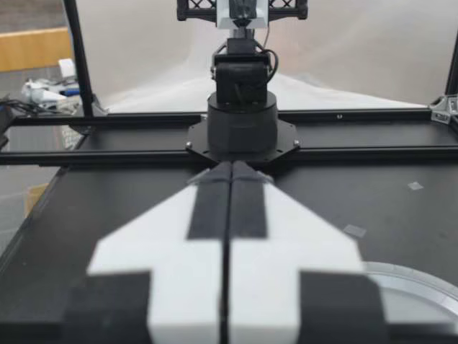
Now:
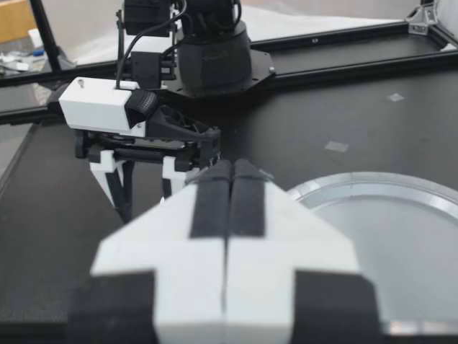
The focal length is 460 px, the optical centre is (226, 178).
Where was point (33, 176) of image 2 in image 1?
[56, 222]
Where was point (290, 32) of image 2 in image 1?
[316, 105]
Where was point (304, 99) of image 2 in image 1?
[326, 176]
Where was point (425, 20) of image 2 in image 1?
[448, 110]
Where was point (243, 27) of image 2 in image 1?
[274, 100]
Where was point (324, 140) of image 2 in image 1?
[342, 221]
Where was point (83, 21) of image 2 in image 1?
[120, 73]
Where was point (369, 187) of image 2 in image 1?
[384, 278]
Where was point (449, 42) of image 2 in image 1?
out of view
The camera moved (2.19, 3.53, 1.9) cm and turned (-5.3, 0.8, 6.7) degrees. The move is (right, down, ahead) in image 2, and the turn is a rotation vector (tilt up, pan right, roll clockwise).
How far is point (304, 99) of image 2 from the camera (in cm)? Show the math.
Same point in image 1: (326, 176)
Lens distortion: small
With the camera's turn undone = (326, 176) rotated by (5.3, -0.8, -6.7) degrees = (316, 122)
Parallax in y = 122 - 99 = 23 px
Pixels from centre = 122 - 178 = -56 px
Depth = (focal length · move down - pixels from centre · move ahead) / parallax = (460 · 3.53 - (-56) · 1.9) / 23 = (1623.8 - (-106.4)) / 23 = 1730.2 / 23 = 75.2 cm
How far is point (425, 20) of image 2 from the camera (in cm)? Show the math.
Same point in image 1: (448, 110)
Lens distortion: small
With the camera's turn undone = (448, 110) rotated by (5.3, -0.8, -6.7) degrees = (433, 41)
Parallax in y = 41 - 20 = 21 px
Pixels from centre = 41 - 178 = -137 px
Depth = (focal length · move down - pixels from centre · move ahead) / parallax = (460 · 3.53 - (-137) · 1.9) / 21 = (1623.8 - (-260.3)) / 21 = 1884.1 / 21 = 89.7 cm
